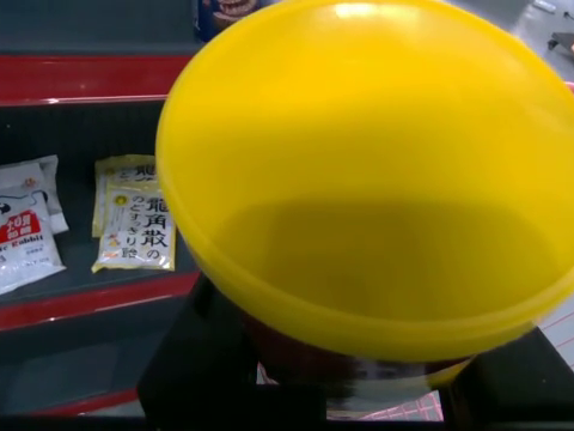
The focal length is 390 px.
point column 59, row 171 depth (from camera): 0.775 m
point column 124, row 52 depth (from camera): 0.355 m
point column 34, row 207 depth (from camera): 0.673 m
